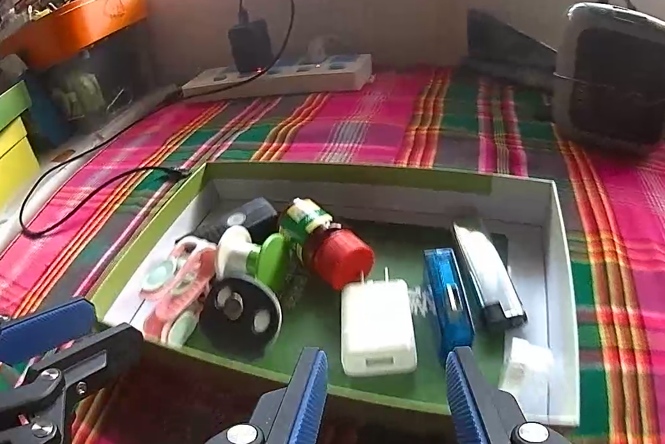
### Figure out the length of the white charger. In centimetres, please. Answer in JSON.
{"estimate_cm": 4.5}

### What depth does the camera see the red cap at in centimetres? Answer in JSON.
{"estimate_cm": 19.2}

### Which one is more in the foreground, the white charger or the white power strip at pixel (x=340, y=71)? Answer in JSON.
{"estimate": "white charger"}

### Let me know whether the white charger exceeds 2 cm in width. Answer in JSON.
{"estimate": true}

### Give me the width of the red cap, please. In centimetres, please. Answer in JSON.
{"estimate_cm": 2.7}

